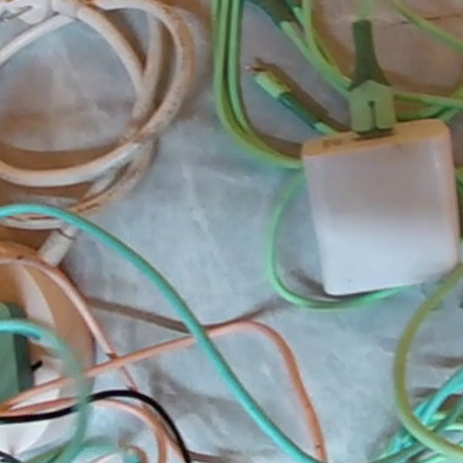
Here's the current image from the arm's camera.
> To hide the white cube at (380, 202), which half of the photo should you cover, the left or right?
Right
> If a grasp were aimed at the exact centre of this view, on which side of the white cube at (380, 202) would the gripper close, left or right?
Left
